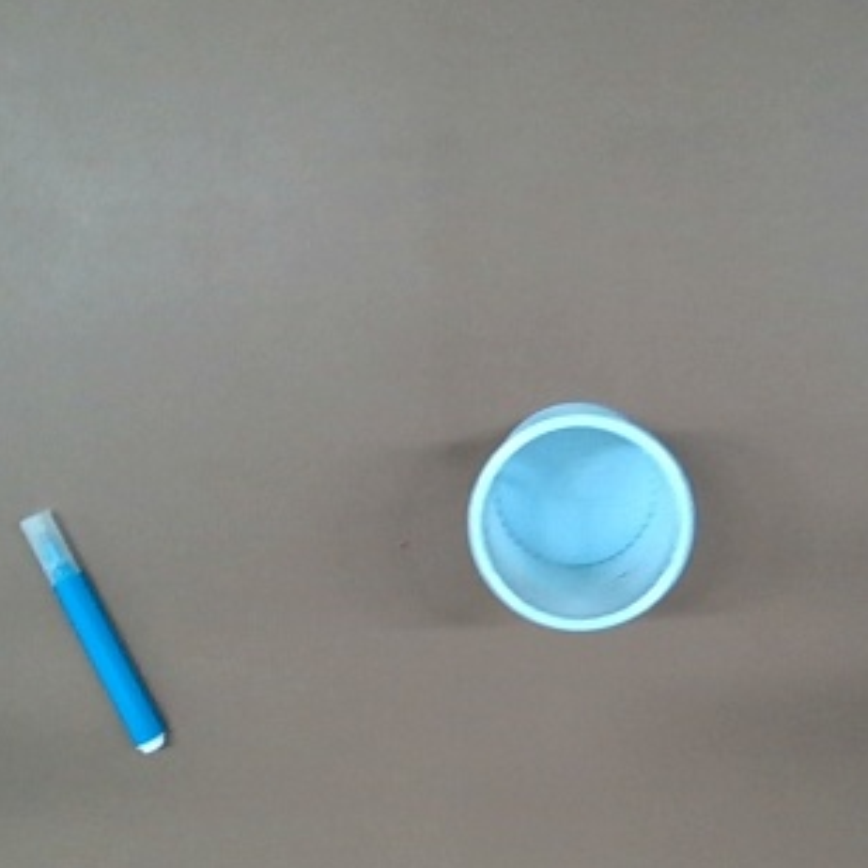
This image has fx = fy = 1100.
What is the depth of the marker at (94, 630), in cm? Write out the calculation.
Actual size ≈ 13.3 cm
Endpoints: (34, 514), (156, 749)
Size in pixels = √((156 − 34)² + (749 − 514)²) = 265 px
Distance from the camera = focal length × actual size / size in pixels = 1100 × 13.3 / 265 = 55.2 cm
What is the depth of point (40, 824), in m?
0.580
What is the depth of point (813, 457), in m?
0.532
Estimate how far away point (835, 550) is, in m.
0.542
